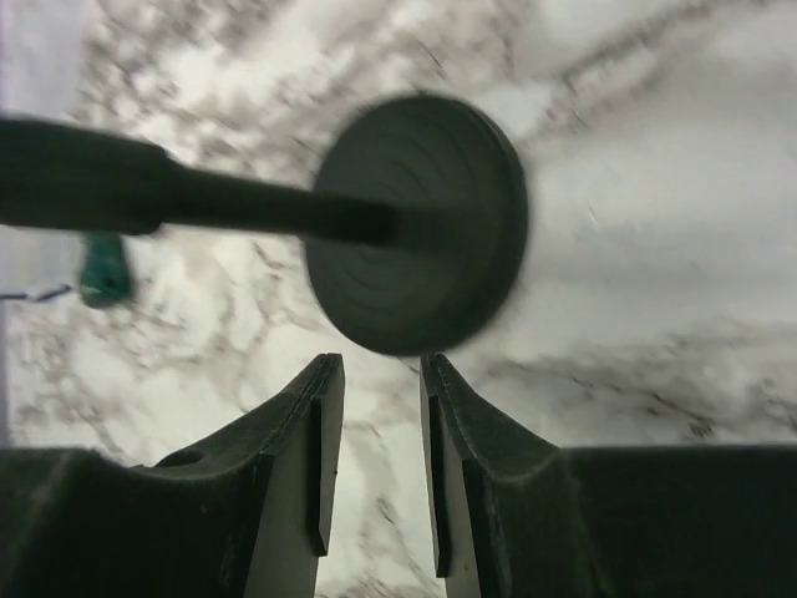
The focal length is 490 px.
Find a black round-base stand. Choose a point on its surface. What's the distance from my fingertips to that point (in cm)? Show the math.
Where the fingertips would meet: at (381, 366), depth ~ 14.9 cm
Black round-base stand: at (425, 155), depth ~ 18.6 cm
Ahead = object depth - fingertip depth = 18.6 - 14.9 = 3.7 cm
Right of the fingertips ~ 1.5 cm
Down from the fingertips ~ -7.6 cm
Straight-line distance = sqrt(ahead**2 + right**2 + down**2) = sqrt(3.7**2 + 1.5**2 + (-7.6)**2) = 8.6 cm
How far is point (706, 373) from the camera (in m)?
0.145
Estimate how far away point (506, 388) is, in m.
0.186
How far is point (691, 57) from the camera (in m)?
0.144
